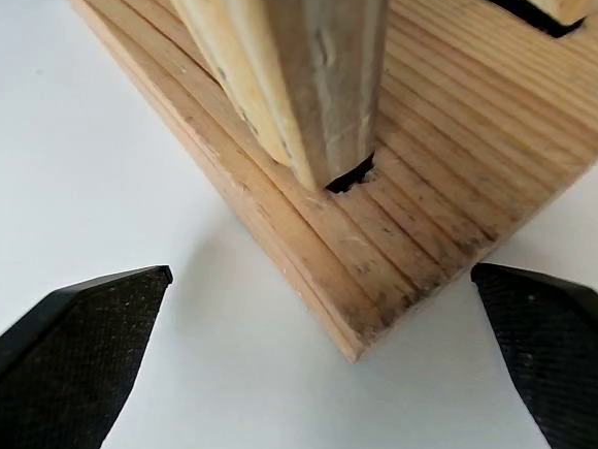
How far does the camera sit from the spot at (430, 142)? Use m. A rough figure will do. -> Approximately 0.09 m.
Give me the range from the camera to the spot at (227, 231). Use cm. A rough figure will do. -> Approximately 12 cm.
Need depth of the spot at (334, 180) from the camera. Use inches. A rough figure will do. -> Approximately 3 in.
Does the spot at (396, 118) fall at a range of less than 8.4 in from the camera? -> Yes.
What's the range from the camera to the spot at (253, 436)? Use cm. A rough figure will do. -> Approximately 9 cm.
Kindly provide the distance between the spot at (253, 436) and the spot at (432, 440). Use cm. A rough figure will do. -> Approximately 5 cm.
